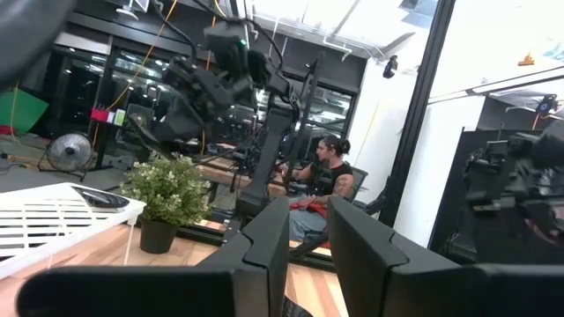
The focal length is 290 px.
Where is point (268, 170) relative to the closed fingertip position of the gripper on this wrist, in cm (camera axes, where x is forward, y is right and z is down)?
(67.2, -5.2, 0.5)

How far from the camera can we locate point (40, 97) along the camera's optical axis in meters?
3.90

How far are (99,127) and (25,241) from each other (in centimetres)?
398.5

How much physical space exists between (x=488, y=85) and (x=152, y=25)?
13.891 ft

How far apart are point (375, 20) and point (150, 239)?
12.345 feet

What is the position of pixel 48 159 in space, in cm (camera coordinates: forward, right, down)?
(331.1, -275.4, -2.0)

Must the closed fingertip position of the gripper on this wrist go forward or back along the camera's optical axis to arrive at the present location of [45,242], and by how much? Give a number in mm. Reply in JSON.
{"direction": "forward", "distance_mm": 178}

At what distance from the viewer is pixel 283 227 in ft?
0.26

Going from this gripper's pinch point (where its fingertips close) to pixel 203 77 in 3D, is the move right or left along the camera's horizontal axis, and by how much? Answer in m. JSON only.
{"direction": "left", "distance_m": 0.129}

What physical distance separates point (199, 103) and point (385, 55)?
416.8 cm

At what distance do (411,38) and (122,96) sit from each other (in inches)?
154.35

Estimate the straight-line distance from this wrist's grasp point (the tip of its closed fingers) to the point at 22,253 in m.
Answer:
0.29

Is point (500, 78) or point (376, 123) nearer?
point (500, 78)

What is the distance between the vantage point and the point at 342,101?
14.149ft

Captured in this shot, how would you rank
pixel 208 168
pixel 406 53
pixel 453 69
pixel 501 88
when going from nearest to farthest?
pixel 208 168
pixel 501 88
pixel 453 69
pixel 406 53

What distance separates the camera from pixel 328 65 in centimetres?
429.4

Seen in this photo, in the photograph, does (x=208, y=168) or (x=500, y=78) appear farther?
(x=500, y=78)

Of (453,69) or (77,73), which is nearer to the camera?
(453,69)

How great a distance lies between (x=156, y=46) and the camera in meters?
3.99

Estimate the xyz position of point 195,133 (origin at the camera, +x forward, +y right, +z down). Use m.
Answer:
(0.446, -0.139, -0.044)

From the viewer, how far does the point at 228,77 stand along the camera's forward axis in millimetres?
485

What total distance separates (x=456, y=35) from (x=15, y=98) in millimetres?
5323

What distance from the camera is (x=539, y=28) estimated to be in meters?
2.43

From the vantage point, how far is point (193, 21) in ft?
13.23

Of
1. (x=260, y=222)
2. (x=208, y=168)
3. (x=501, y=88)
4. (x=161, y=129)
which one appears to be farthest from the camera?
(x=501, y=88)

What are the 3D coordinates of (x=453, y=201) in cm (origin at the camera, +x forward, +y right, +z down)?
(253.6, 151.6, 35.5)

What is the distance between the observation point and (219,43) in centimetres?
44.4
